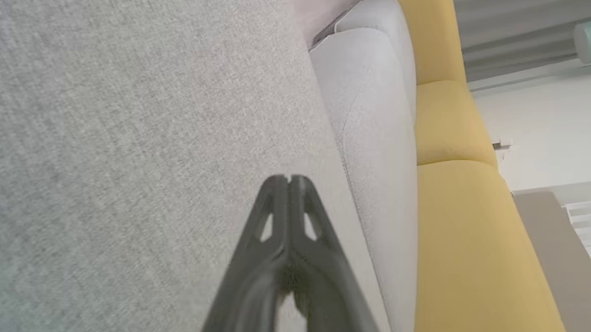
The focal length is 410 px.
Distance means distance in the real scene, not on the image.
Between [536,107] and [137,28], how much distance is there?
3.00 meters

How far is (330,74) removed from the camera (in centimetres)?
94.7

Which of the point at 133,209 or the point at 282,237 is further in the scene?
the point at 133,209

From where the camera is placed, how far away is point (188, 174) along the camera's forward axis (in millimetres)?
179

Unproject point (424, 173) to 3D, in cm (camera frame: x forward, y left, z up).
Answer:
(166.3, -51.9, -3.0)

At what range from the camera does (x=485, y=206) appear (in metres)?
1.35

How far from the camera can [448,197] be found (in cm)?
146.1

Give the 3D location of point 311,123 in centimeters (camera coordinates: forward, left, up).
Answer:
(34.5, -1.4, 3.6)

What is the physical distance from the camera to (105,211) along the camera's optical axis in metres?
0.14

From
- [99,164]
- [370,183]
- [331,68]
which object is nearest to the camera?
[99,164]

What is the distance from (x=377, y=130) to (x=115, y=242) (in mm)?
725

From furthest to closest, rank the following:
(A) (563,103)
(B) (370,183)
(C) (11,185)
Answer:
(A) (563,103), (B) (370,183), (C) (11,185)

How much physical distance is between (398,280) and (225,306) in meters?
0.76

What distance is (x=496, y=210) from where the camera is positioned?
1.34 meters

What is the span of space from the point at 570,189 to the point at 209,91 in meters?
2.07

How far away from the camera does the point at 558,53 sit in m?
3.27

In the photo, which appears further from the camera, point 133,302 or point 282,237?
point 133,302

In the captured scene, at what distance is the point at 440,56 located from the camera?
8.671 ft

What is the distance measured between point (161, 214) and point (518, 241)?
1271mm

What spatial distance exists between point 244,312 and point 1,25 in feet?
0.37

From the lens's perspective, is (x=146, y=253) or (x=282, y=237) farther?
(x=146, y=253)

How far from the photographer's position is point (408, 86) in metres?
1.79

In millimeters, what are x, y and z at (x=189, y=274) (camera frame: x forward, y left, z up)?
(170, 44, -45)
